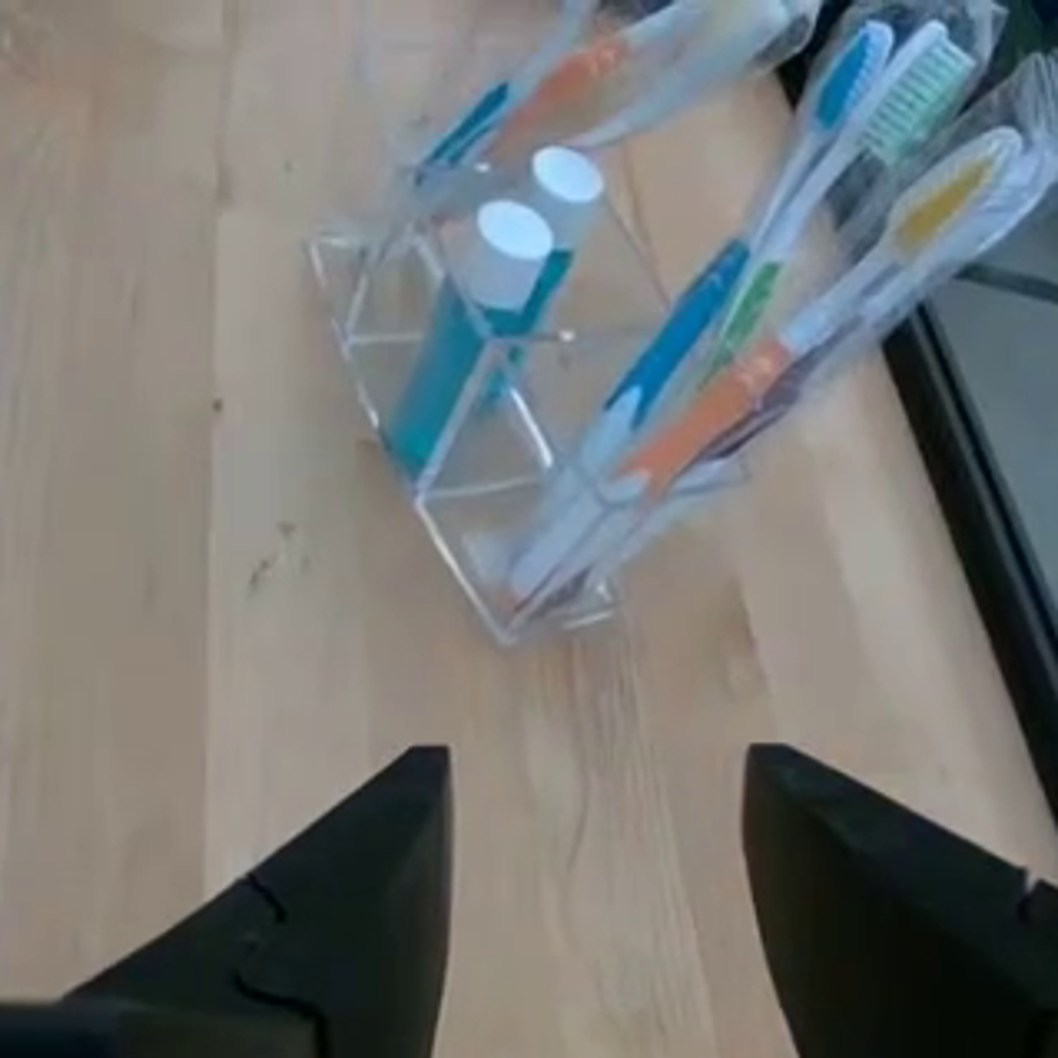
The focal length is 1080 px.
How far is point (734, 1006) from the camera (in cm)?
30.7
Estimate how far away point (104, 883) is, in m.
0.264
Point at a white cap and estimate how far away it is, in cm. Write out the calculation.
Position in the image: (505, 243)
Endpoints: (477, 302), (525, 207)
Size in the image = √((525 − 477)² + (302 − 207)²) = 106 px
Physical size ≈ 2.9 cm
Depth = focal length × physical size ÷ size in the image = 1080 × 2.9 ÷ 106 = 29.5 cm
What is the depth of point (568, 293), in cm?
43.3
